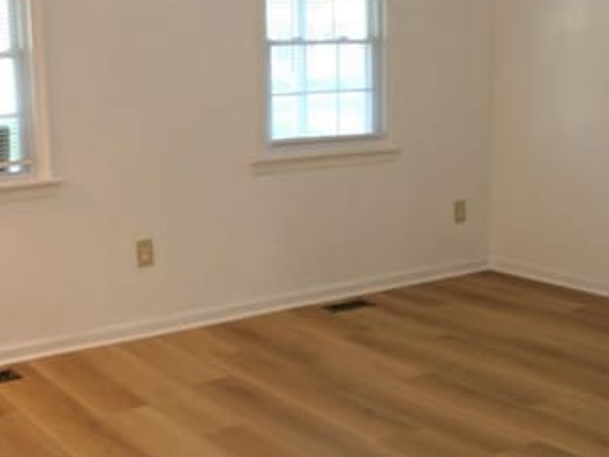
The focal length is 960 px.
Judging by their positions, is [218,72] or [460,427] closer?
[460,427]

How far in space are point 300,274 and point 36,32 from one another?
6.09 ft

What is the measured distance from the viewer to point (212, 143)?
4.65 m

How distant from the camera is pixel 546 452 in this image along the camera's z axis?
3.22 meters

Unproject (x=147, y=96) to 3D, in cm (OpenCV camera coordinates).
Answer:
(-73, -61, 440)

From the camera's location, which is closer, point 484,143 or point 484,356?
point 484,356

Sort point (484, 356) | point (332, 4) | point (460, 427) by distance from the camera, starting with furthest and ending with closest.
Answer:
point (332, 4) → point (484, 356) → point (460, 427)

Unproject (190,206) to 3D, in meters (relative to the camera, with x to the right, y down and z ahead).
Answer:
(-0.56, -0.10, 4.63)

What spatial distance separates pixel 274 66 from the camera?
4868 mm

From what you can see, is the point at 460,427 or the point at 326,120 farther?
the point at 326,120

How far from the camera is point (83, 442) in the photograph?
3311 mm

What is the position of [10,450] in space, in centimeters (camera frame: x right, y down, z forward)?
(-102, 77, 326)

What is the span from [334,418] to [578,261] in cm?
236

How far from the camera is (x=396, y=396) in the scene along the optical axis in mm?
3765

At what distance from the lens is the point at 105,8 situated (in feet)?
13.8

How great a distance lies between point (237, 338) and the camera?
4.53 m

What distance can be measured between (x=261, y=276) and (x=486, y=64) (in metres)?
1.88

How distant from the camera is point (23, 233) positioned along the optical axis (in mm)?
4175

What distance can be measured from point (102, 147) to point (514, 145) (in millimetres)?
2508

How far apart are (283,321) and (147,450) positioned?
5.39ft

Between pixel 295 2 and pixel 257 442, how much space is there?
2.46 meters

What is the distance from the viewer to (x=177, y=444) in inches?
130

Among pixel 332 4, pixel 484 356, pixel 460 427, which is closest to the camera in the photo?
pixel 460 427
